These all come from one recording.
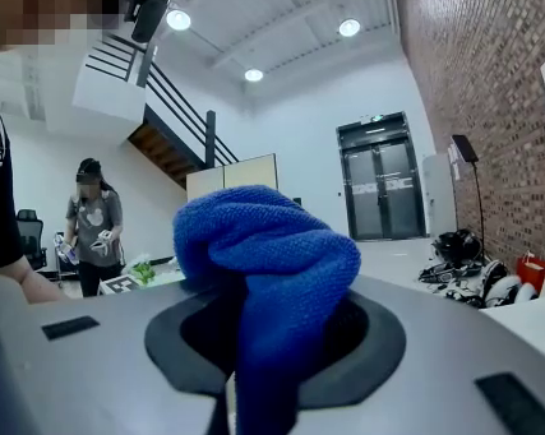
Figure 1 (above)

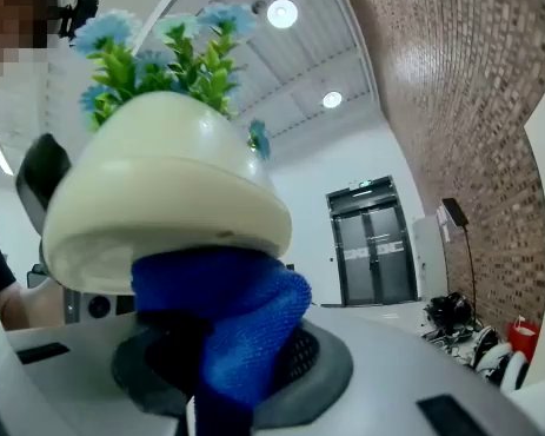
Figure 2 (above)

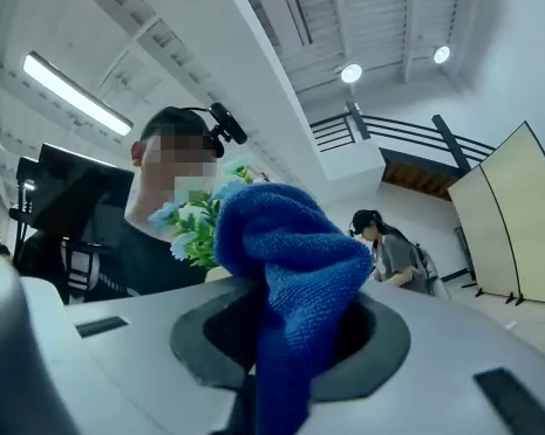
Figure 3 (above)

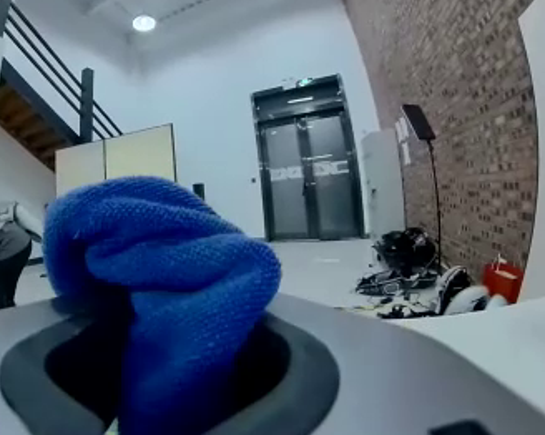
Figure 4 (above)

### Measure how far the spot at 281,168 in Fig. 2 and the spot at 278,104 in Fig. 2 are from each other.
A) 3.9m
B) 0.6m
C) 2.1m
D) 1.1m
C

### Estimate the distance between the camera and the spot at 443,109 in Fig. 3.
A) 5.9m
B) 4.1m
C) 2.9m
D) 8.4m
C

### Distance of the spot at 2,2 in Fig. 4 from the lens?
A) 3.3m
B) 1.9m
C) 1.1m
C

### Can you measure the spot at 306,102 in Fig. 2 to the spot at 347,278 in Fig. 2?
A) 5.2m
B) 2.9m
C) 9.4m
A

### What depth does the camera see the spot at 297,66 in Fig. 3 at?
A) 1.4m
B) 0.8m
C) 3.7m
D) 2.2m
C

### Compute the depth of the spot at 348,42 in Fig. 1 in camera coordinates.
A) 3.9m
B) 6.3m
A

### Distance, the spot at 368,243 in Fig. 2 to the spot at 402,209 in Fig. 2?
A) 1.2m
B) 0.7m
A

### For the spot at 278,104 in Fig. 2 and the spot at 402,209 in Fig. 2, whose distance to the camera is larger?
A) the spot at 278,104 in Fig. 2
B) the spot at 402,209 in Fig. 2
A

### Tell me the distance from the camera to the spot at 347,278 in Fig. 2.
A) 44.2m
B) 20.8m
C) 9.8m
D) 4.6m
D

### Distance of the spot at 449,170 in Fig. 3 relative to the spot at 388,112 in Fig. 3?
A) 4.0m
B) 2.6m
B

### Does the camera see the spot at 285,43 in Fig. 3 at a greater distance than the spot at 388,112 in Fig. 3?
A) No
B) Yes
A

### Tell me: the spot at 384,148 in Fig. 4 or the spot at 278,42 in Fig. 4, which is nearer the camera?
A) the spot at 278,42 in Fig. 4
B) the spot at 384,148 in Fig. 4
B

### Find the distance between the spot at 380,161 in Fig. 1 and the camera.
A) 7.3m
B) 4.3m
B

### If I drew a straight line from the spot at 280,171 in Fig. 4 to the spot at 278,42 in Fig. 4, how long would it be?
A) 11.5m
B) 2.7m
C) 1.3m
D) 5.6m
B

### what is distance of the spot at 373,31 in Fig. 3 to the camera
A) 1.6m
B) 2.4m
B

